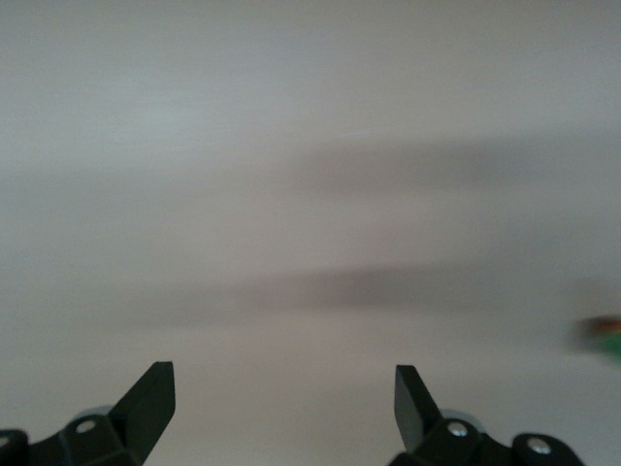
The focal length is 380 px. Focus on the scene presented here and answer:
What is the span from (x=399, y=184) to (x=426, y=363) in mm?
138

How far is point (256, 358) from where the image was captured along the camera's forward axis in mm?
290

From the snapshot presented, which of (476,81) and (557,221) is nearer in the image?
(476,81)

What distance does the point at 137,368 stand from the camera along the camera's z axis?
29.7cm

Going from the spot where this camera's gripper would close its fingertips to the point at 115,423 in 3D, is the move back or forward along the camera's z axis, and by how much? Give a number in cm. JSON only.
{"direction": "back", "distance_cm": 5.2}

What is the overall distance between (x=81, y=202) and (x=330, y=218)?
0.176 m

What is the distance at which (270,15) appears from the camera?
0.739 feet

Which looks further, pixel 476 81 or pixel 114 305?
pixel 114 305

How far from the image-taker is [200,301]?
279 millimetres

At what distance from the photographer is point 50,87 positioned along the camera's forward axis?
0.243 meters

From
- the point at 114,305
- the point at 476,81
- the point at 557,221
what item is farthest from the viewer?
the point at 114,305

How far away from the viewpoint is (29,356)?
11.80 inches

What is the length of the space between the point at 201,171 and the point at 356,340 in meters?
0.165

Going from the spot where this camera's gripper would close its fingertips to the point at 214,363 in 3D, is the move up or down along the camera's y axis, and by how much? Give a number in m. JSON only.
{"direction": "down", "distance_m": 0.041}

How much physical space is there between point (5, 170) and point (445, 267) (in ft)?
1.033

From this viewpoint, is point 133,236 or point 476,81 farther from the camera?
point 133,236

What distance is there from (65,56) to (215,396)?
0.264 metres

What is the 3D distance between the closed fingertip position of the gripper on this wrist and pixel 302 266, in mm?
110

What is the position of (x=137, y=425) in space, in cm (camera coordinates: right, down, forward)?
(-5.5, 6.0, 11.7)

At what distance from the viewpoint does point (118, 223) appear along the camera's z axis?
0.872ft

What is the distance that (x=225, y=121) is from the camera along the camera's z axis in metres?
0.243

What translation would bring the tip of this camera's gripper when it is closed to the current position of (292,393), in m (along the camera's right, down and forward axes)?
(-0.005, 0.066, 0.132)

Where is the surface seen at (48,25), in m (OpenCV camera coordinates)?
(-0.166, -0.131, 0.233)

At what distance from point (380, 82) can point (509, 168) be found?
0.329ft

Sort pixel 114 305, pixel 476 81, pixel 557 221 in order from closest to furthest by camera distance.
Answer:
pixel 476 81
pixel 557 221
pixel 114 305

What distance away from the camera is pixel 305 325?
0.280m

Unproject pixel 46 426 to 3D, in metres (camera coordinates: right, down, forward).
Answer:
(-0.228, 0.164, 0.318)
